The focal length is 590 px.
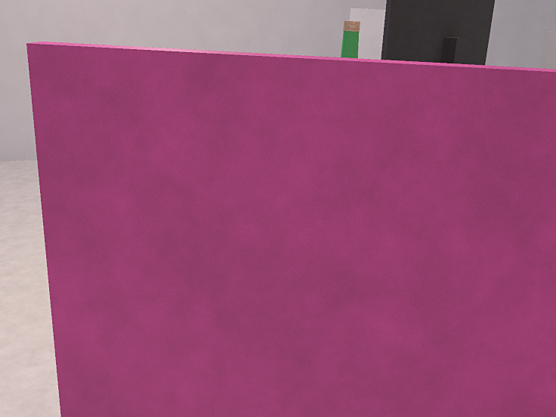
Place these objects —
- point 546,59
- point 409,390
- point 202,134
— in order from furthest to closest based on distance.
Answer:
point 546,59 > point 409,390 > point 202,134

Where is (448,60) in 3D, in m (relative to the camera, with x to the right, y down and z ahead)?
(0.317, -0.276, 1.098)

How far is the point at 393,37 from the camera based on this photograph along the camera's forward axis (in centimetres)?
92.0

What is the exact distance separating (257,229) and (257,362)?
103mm

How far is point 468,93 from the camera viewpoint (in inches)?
13.91

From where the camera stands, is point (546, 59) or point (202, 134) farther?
point (546, 59)

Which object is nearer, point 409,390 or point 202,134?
point 202,134

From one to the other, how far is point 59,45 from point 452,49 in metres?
0.878

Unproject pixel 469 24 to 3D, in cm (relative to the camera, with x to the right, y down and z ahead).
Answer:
(38.9, -37.4, 119.7)

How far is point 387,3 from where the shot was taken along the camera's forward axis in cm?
89.1

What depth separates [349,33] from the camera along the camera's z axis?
106.4 centimetres

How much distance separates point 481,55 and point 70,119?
3.719 ft

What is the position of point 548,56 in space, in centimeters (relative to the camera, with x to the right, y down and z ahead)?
(97.2, -54.7, 211.2)

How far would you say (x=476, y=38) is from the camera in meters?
1.252

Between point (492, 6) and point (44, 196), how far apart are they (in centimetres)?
118.1

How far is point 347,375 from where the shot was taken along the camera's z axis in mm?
424

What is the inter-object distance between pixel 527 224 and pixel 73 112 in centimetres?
29.7

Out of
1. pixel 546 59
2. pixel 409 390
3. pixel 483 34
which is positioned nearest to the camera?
pixel 409 390

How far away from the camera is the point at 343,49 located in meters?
1.078

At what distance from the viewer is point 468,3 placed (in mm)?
1166

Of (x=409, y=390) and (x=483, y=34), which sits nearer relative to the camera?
(x=409, y=390)

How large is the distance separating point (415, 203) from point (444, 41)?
0.809 m

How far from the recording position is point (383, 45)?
911 mm
